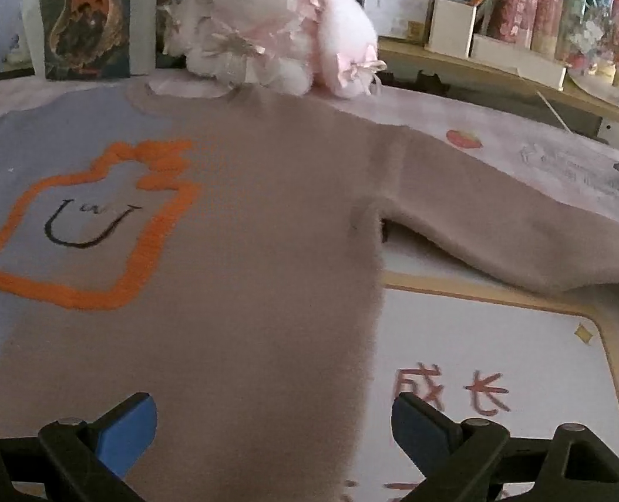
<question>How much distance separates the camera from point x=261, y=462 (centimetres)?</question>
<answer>approx. 16.2 cm</answer>
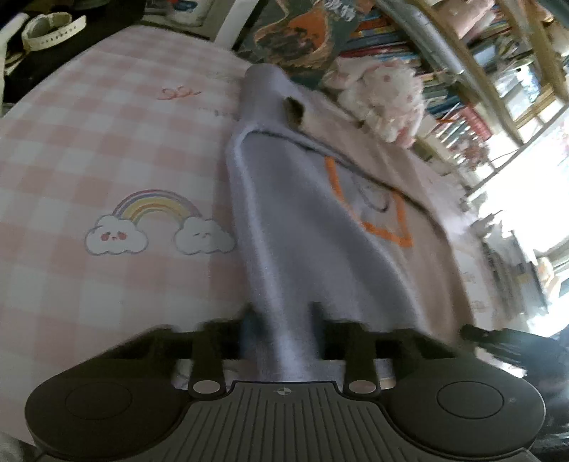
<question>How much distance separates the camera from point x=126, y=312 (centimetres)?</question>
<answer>approx. 12.5 cm</answer>
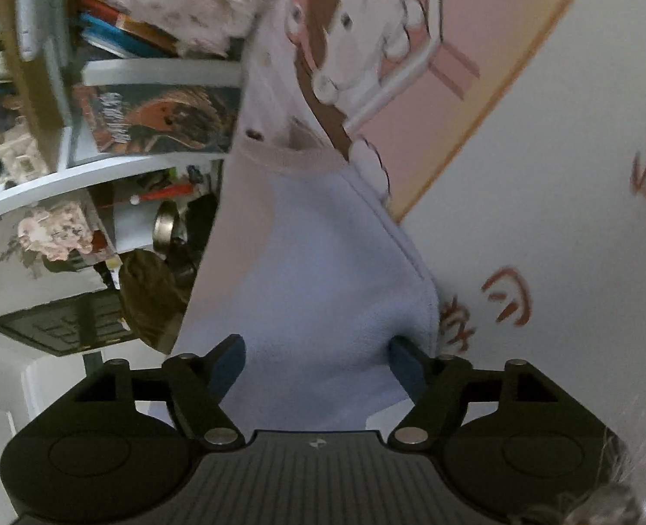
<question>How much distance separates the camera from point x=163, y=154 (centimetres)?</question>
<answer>approx. 47.6 cm</answer>
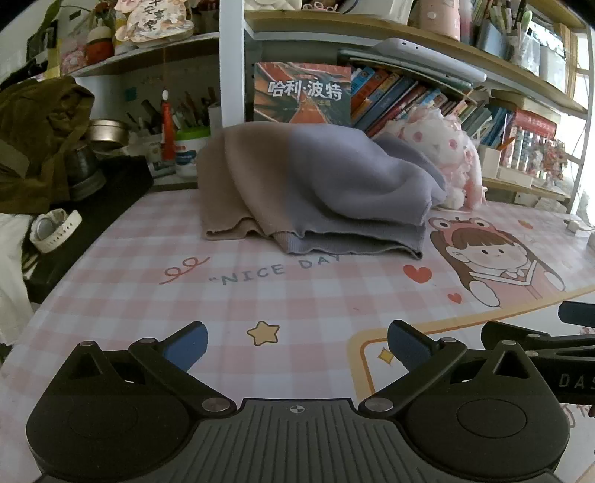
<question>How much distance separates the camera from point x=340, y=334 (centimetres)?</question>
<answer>approx. 21.8 cm</answer>
